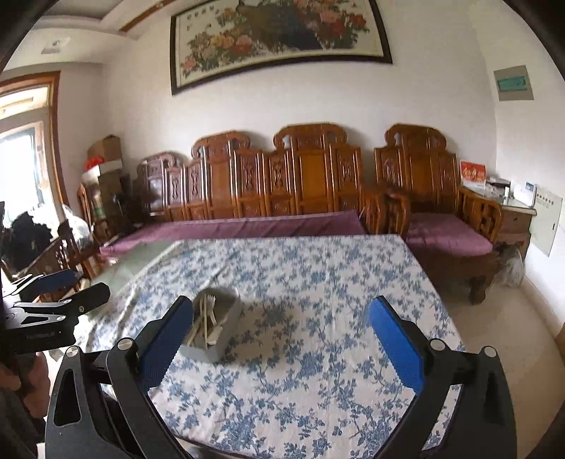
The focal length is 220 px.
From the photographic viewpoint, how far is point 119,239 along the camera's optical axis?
151.8 cm

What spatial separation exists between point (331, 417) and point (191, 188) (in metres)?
1.803

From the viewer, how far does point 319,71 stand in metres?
1.224

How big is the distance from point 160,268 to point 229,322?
511mm

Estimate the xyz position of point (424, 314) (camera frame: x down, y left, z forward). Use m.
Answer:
(0.192, -0.364, 0.443)

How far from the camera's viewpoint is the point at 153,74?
136.9cm

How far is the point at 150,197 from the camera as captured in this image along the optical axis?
5.935 ft

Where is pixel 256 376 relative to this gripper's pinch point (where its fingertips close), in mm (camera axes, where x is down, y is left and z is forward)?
(240, 50, 241)

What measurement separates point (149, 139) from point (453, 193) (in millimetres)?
2681

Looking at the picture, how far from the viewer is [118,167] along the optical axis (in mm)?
1668

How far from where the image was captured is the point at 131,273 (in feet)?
2.580

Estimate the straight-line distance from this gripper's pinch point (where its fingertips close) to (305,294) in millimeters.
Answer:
484

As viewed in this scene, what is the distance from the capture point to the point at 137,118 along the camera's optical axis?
1.581m

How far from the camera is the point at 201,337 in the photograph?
44.8 cm

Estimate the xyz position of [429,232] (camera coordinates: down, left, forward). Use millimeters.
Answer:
(-31, -818, 1000)

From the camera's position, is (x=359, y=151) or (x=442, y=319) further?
(x=359, y=151)

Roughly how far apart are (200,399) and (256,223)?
1.231 m

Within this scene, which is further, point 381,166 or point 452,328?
point 381,166

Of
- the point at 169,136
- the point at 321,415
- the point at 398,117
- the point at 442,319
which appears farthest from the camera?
the point at 169,136

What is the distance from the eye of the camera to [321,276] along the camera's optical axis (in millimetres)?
666

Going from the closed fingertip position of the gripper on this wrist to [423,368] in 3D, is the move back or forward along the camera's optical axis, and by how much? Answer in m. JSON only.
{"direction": "back", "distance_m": 0.071}

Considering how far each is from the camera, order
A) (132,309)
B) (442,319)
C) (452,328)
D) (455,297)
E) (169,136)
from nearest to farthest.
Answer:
(452,328) → (442,319) → (132,309) → (455,297) → (169,136)

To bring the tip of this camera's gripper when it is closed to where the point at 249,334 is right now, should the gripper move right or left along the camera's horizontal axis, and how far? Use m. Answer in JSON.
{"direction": "left", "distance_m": 0.076}

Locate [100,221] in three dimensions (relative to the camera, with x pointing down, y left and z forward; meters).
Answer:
(-0.152, 1.620, 1.448)

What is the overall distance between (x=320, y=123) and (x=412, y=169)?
74.1 cm

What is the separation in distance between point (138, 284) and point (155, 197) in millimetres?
1394

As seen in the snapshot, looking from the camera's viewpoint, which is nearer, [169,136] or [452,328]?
[452,328]
